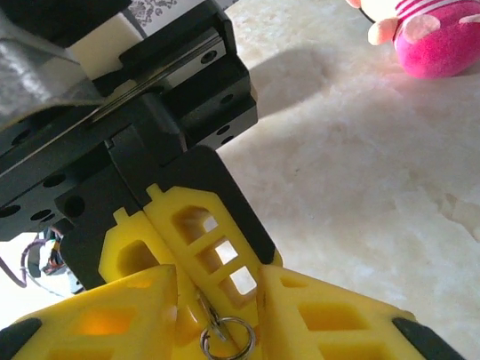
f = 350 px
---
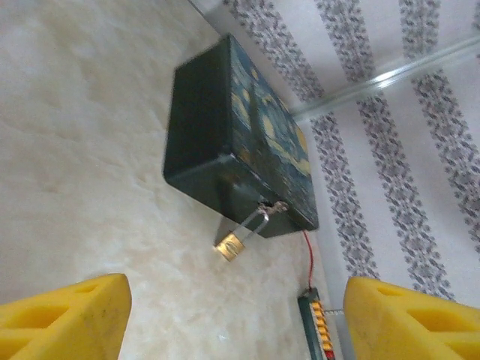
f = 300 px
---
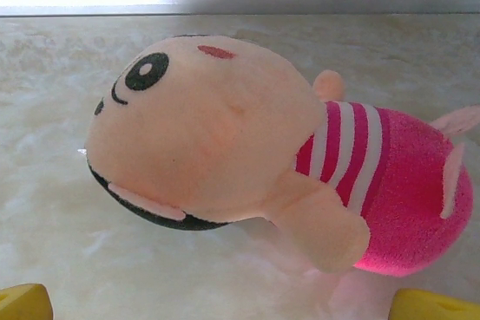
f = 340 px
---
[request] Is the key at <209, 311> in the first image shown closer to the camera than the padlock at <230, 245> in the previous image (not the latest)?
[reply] Yep.
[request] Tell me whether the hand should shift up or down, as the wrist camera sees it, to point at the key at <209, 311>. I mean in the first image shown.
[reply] Down.
